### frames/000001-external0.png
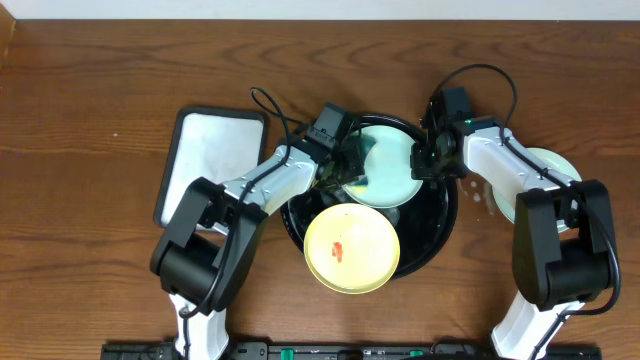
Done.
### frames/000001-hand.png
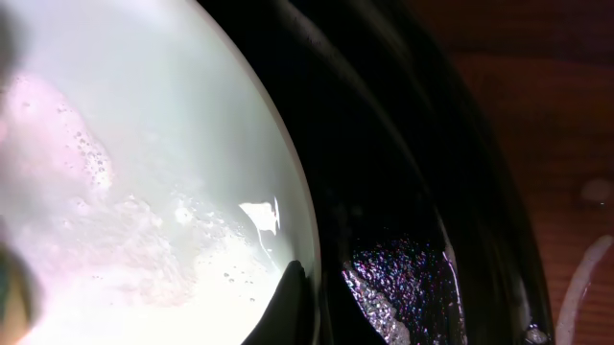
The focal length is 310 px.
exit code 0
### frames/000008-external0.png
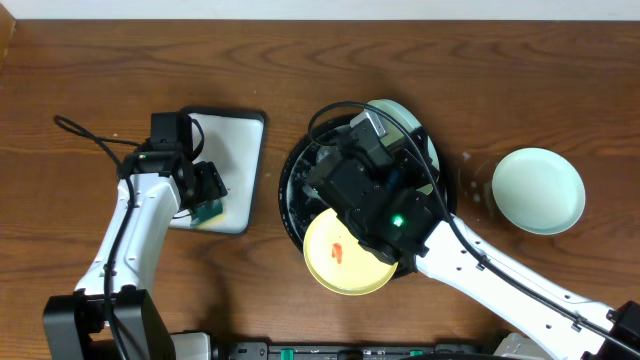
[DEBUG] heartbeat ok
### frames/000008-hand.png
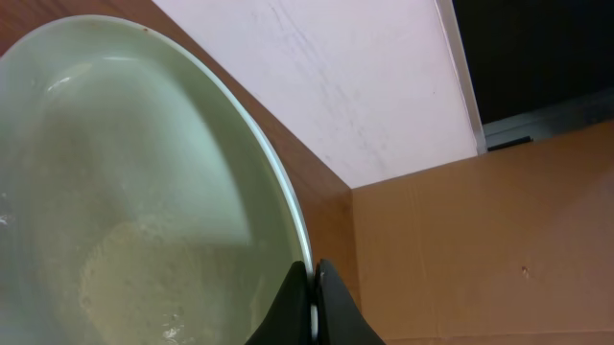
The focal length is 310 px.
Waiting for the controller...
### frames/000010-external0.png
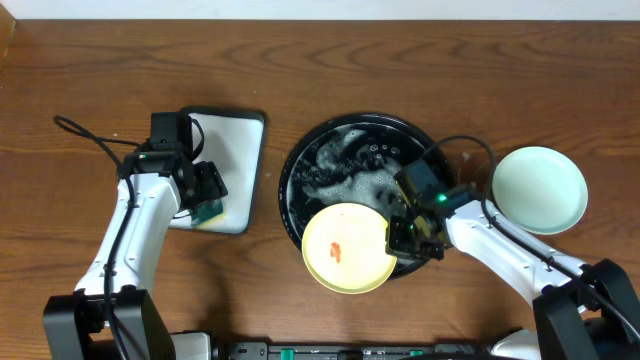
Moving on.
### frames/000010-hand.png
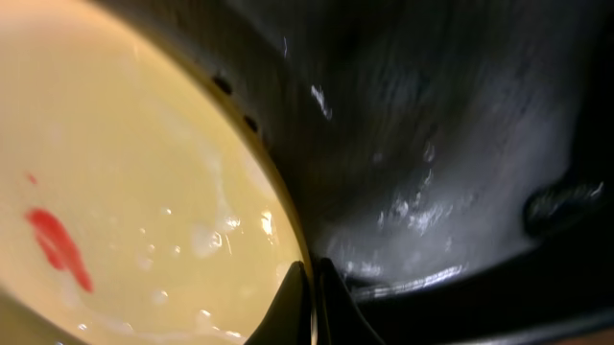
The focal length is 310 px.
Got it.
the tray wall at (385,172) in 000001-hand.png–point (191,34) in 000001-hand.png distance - 2.7 inches
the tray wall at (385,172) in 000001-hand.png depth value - 3.6 inches
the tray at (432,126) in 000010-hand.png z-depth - 3.3 inches
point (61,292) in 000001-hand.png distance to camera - 4.7 inches
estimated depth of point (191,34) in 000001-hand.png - 3.4 inches
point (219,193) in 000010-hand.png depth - 4.3 inches
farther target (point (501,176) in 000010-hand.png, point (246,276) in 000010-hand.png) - point (246,276) in 000010-hand.png
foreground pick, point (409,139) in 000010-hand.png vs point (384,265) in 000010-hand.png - point (409,139) in 000010-hand.png
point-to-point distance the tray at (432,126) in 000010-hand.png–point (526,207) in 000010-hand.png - 1.4 inches
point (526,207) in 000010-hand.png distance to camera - 3.4 inches
